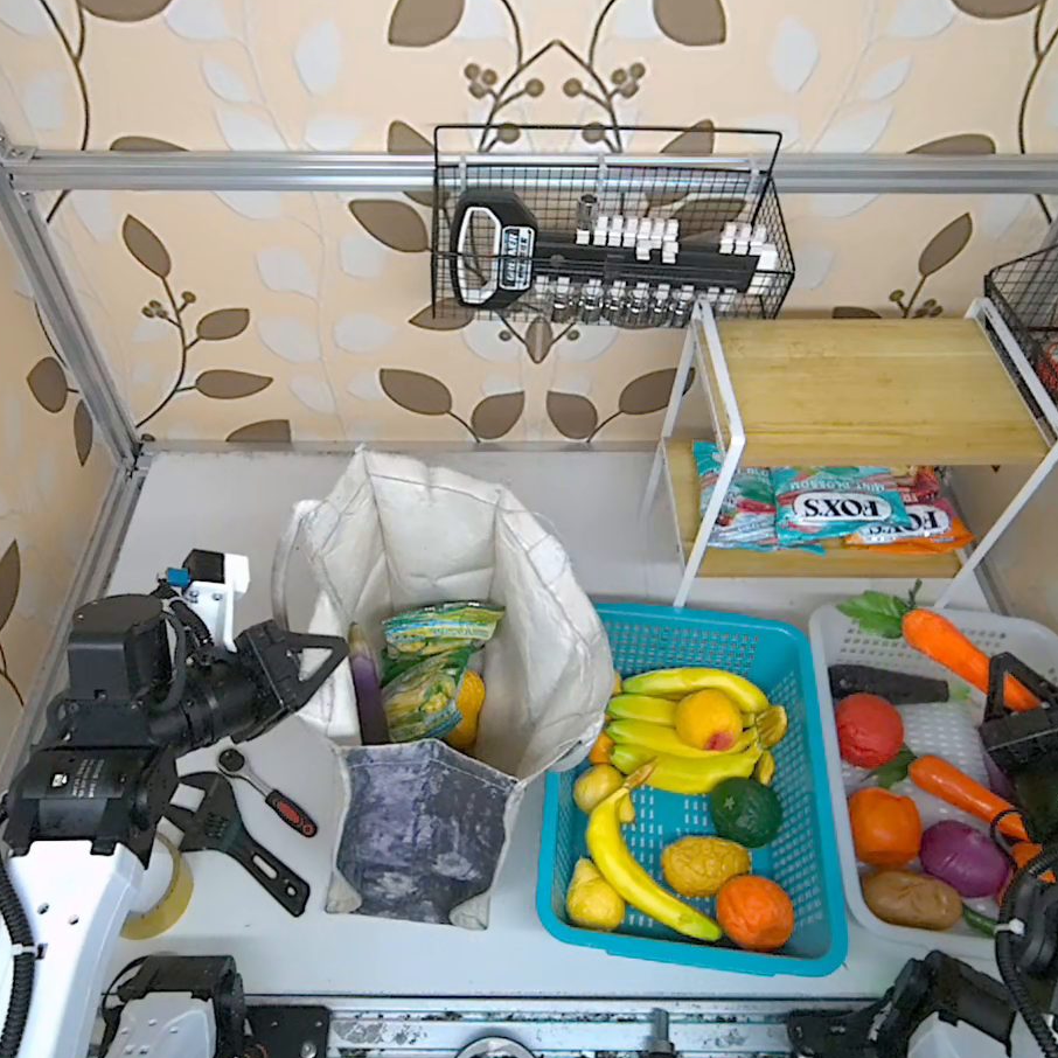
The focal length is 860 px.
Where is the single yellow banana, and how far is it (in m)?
(603, 833), 0.805 m
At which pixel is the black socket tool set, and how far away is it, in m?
(623, 266), 0.843 m
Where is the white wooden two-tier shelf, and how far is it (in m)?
(797, 450), 0.762 m
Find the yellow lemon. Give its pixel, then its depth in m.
(600, 780), 0.860 m
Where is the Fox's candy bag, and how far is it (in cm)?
(826, 509), 88.2 cm
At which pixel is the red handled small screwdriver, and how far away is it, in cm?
(276, 800), 89.3 cm
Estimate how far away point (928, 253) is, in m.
1.030
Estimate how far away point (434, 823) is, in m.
0.704
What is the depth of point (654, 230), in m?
0.832
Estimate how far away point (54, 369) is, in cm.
110.3
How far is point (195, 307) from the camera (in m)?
1.090
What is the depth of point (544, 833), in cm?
79.3
